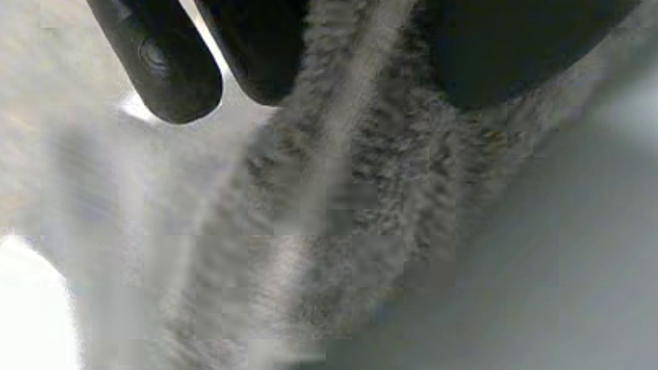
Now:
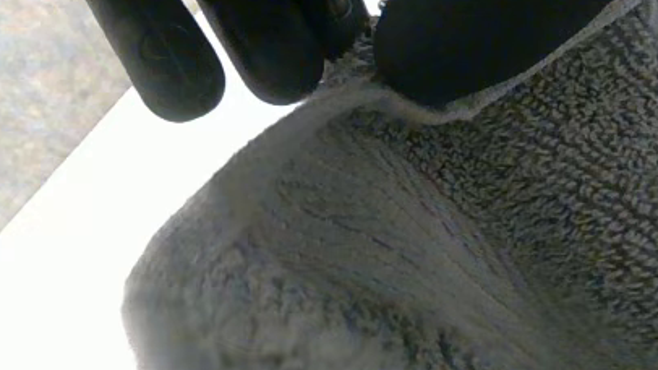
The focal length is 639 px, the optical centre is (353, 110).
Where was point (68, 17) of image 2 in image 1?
[44, 53]
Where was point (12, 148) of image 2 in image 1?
out of view
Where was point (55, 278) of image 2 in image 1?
out of view
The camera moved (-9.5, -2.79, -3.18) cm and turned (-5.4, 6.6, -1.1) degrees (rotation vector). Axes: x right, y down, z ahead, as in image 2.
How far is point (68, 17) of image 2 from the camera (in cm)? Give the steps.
Match in image 1: (44, 53)
Lens distortion: small
Without the rotation = (44, 53) rotated by (5.4, -6.6, 1.1) degrees = (-56, -22)
Parallax in x = -56 - 68 = -124 px
Pixels from centre = -56 - 353 = -409 px
Depth = (focal length × move right - pixels from centre × move ahead) / parallax = (639 × (-9.5) - (-409) × (-3.18)) / (-124) = (-6070.5 - 1300.62) / (-124) = -7371.12 / (-124) = 59.4 cm
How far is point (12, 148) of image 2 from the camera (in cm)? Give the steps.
Match in image 1: out of view, so can't triangulate
Depth by eye ≈ 59.9 cm
